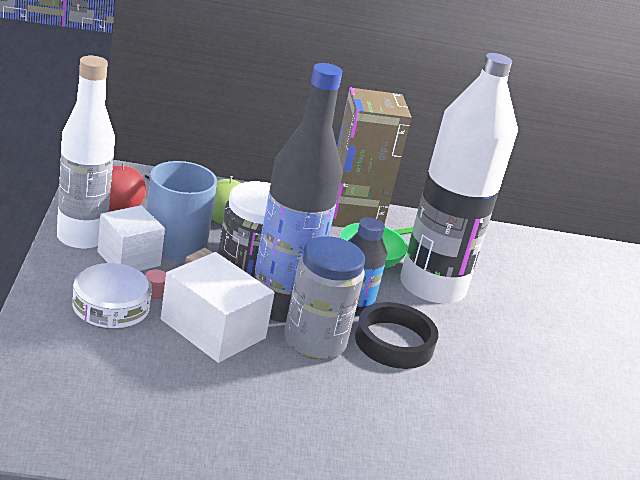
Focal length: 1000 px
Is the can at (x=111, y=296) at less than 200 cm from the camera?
Yes.
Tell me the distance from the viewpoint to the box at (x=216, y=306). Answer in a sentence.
It's roughly 105.5 cm from the lens.
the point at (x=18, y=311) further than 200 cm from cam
No.
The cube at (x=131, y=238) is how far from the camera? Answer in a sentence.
The camera is 116.1 cm from the cube at (x=131, y=238).
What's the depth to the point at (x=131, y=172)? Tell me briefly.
127.8 cm, roughly.
